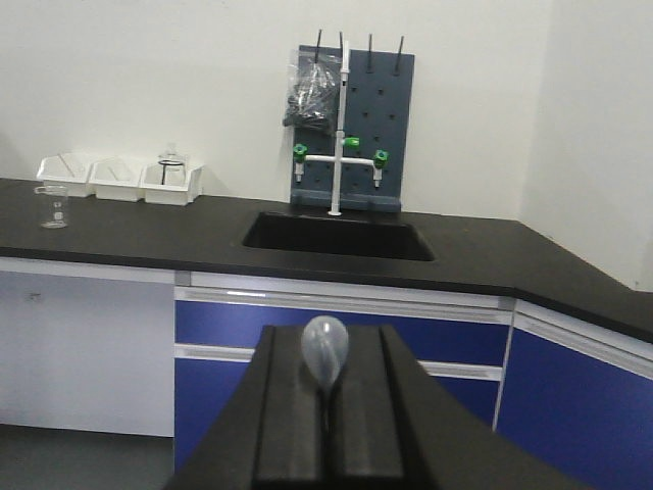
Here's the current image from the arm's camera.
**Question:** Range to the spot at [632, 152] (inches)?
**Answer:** 47.7 in

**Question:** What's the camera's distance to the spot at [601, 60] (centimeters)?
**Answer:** 137.0 cm

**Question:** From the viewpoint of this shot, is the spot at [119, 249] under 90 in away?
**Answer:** Yep

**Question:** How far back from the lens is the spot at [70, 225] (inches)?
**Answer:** 51.5 in

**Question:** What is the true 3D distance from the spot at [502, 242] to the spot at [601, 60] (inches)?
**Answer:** 22.1 in

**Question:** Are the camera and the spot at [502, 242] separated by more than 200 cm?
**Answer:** Nope

